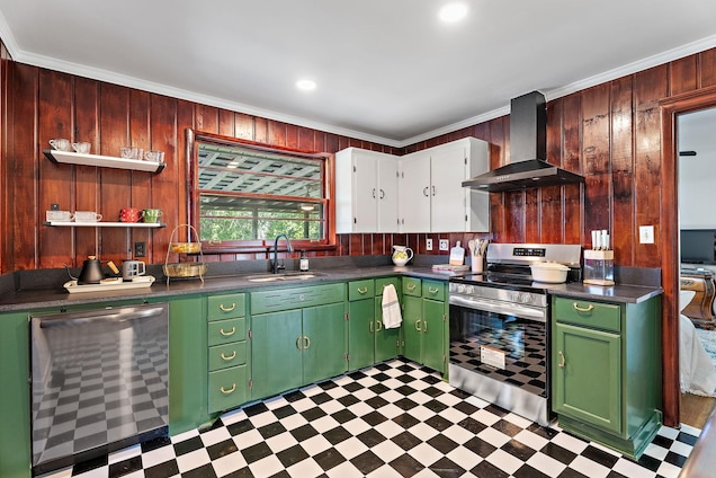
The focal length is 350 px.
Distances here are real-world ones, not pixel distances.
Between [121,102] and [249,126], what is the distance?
949 millimetres

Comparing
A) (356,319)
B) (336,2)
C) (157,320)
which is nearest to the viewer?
(336,2)

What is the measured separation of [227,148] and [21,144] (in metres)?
1.31

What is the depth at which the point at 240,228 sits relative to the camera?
3074 mm

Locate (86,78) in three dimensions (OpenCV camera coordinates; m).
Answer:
(-1.88, -1.11, 2.40)

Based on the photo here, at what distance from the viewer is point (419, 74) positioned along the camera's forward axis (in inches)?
98.3

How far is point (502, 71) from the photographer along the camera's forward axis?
243 cm

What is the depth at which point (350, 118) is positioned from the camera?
3404mm

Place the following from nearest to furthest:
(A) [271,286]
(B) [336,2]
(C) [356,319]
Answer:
(B) [336,2] < (A) [271,286] < (C) [356,319]

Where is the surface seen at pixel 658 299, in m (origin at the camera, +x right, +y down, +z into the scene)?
(1.92, 0.39, 2.22)

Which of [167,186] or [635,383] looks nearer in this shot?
[635,383]

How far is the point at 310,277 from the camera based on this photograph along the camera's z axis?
284 cm

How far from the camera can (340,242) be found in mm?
3684

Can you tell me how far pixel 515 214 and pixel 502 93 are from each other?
102 centimetres

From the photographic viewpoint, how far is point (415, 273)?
3.15m

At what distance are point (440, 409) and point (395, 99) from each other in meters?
2.44

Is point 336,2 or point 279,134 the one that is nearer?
point 336,2

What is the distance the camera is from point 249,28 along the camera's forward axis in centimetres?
193

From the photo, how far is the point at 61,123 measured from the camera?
2322 millimetres

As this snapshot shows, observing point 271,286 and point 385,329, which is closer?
point 271,286

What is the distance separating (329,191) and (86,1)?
2260 mm

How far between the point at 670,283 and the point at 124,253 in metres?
3.68

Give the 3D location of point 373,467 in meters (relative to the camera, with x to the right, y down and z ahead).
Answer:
(0.08, 1.21, 1.84)
